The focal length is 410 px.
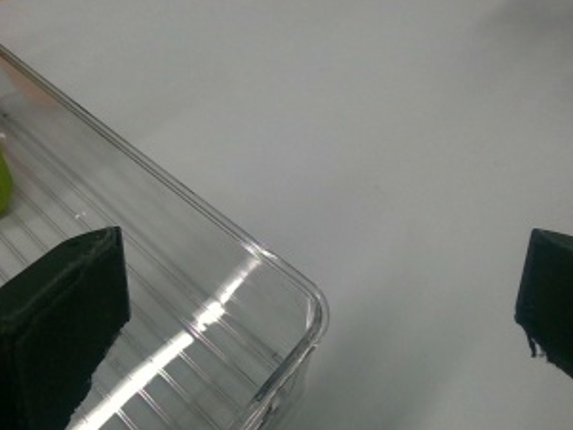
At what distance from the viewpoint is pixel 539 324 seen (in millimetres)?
83

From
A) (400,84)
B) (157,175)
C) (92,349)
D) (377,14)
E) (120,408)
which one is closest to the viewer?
(92,349)

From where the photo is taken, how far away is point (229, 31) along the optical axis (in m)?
0.308

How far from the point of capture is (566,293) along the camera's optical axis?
0.077 meters

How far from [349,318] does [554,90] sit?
0.219 metres

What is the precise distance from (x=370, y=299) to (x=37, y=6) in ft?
1.123

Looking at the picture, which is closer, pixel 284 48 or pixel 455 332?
pixel 455 332

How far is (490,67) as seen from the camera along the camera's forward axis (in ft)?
0.940

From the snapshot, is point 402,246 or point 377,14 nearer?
point 402,246

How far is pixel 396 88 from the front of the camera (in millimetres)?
272

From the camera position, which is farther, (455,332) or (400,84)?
(400,84)

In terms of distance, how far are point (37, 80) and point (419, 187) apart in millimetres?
246

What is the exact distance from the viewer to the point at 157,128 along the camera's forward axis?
9.80 inches

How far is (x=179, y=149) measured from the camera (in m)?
0.239

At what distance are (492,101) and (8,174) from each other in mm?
282

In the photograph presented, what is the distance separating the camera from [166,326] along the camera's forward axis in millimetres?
179

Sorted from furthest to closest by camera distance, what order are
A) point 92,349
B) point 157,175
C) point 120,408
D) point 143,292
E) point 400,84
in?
1. point 400,84
2. point 157,175
3. point 143,292
4. point 120,408
5. point 92,349

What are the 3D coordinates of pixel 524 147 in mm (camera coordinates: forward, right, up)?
(244, 141, 40)

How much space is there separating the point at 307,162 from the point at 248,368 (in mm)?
116

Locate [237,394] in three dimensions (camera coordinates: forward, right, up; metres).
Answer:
(0.163, -0.020, -0.071)

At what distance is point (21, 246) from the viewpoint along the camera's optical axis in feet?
0.658

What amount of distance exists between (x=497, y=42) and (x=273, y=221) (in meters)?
0.228

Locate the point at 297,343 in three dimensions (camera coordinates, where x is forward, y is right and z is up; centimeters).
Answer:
(17.4, 0.5, -5.4)
